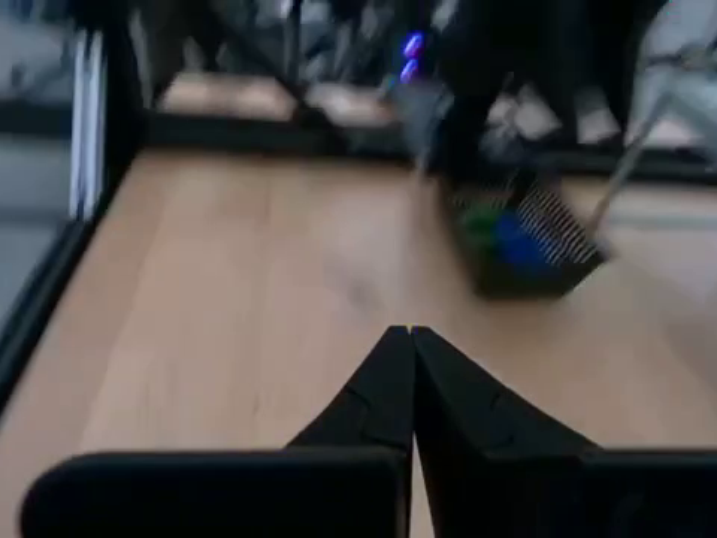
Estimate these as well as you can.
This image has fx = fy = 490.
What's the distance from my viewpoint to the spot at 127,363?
31.8 cm
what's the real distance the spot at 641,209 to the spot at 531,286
23.4 cm
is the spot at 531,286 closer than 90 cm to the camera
yes
